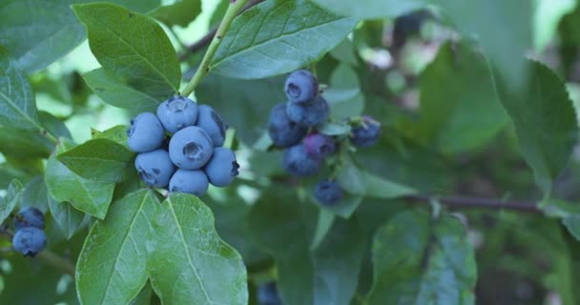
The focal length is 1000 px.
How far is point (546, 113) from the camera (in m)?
0.378
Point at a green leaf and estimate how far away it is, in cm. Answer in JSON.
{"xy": [542, 122], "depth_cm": 38.1}
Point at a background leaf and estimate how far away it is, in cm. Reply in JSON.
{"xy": [77, 188], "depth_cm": 30.0}
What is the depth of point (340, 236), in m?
0.409
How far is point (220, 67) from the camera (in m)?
0.306
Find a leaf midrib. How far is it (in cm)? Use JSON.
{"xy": [269, 41], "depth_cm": 30.3}
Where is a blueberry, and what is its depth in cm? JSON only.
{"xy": [284, 128], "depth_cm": 34.1}
